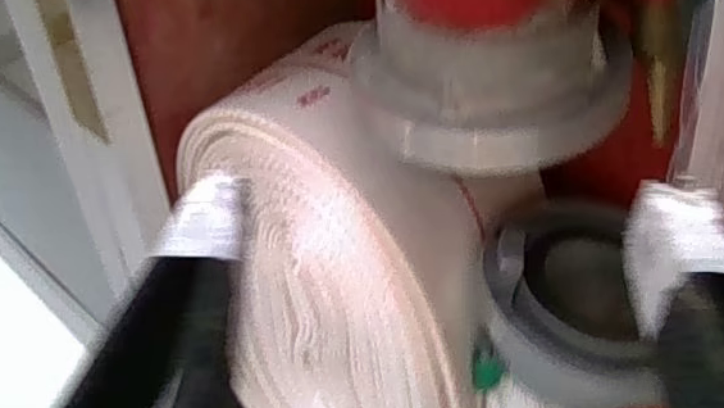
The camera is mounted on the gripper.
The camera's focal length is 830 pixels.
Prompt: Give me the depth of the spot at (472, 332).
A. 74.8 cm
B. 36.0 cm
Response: B

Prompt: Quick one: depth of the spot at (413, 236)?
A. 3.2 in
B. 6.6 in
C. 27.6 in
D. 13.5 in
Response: D

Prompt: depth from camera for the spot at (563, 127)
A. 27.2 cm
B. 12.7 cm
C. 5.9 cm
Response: A

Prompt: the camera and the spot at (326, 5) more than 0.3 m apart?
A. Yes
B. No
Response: A

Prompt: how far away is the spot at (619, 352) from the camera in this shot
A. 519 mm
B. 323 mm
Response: B

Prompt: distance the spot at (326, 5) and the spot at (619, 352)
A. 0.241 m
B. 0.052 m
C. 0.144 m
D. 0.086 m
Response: A

